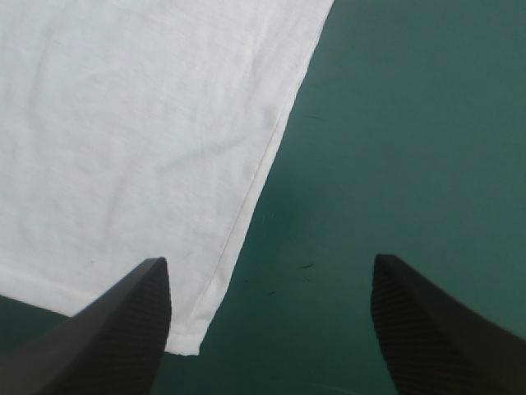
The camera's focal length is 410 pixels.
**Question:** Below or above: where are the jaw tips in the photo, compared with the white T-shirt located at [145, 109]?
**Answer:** below

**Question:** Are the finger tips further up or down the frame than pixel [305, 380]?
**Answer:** up

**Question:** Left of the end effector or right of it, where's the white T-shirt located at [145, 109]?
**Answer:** left

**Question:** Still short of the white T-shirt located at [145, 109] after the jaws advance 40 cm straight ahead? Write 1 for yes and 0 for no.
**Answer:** 0

